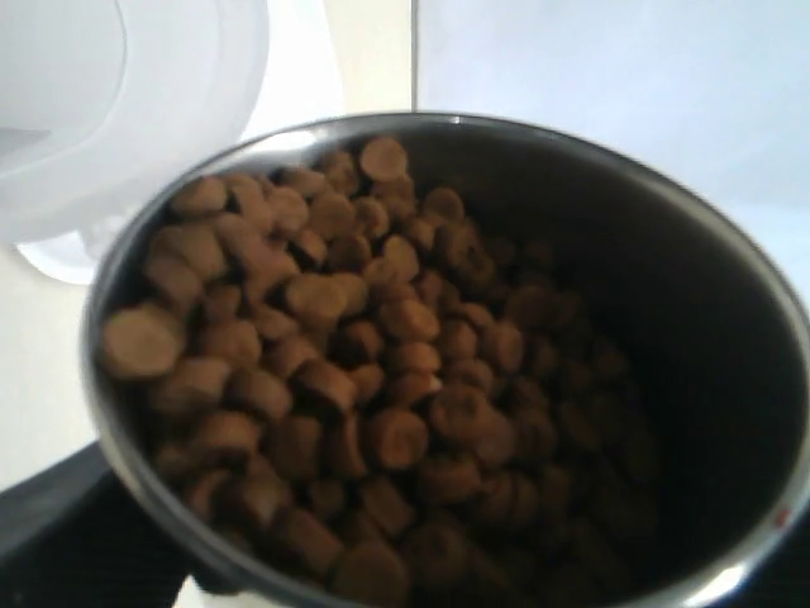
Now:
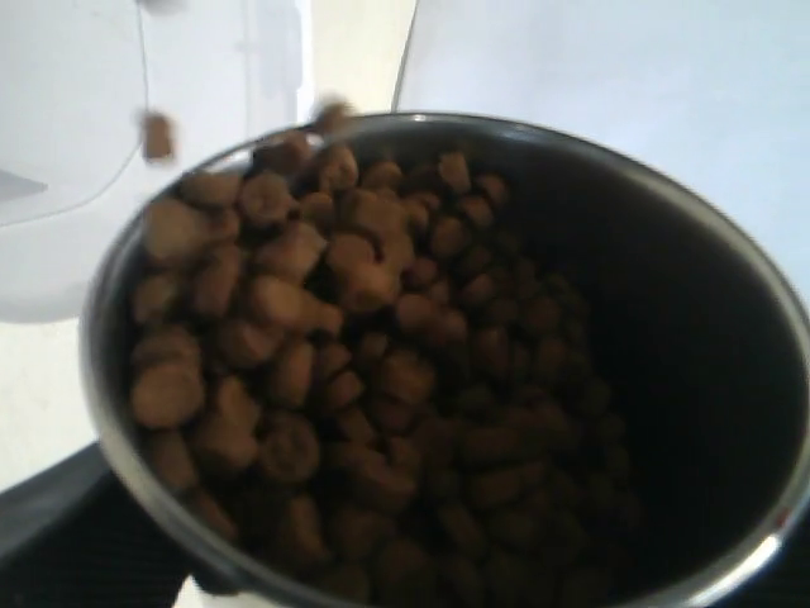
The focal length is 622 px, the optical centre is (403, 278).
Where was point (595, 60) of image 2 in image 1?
out of view
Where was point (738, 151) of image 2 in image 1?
out of view
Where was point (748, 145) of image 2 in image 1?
out of view
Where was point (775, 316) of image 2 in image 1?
on the gripper
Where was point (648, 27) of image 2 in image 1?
out of view
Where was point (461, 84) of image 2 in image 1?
out of view
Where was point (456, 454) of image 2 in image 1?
on the gripper
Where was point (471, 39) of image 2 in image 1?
out of view
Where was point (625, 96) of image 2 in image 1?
out of view
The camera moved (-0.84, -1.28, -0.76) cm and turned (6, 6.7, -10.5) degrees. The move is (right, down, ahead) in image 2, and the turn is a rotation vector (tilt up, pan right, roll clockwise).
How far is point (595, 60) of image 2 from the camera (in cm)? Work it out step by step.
Match in image 1: out of view, so can't triangulate
Estimated depth: about 39.7 cm
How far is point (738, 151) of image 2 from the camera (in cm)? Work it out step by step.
Match in image 1: out of view, so can't triangulate
Estimated depth: about 35.5 cm
